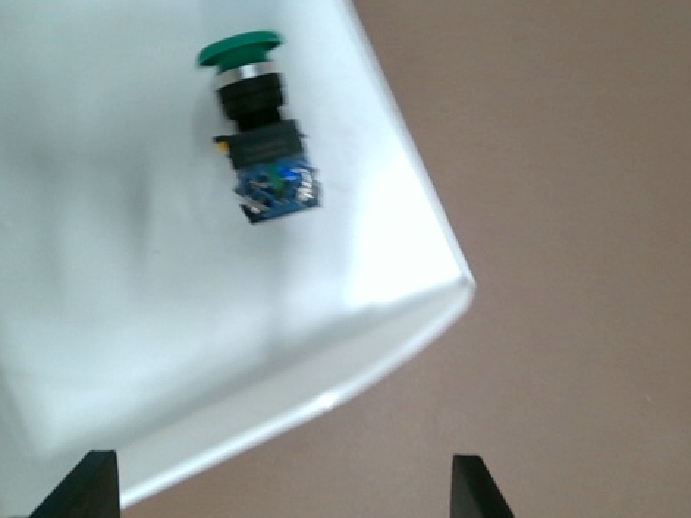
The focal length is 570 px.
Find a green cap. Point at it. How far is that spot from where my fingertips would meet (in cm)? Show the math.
Where the fingertips would meet: at (290, 468), depth ≈ 16.4 cm
Green cap: at (247, 47), depth ≈ 24.5 cm
Ahead = object depth − fingertip depth = 24.5 − 16.4 = 8.1 cm
Right of the fingertips ≈ -2.4 cm
Down from the fingertips ≈ -15.2 cm
Total distance = √(ahead² + right² + down²) = √(8.1² + (-2.4)² + (-15.2)²) = 17.4 cm
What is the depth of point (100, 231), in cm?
29.8
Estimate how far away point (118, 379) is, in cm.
30.9
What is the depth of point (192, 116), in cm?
29.4
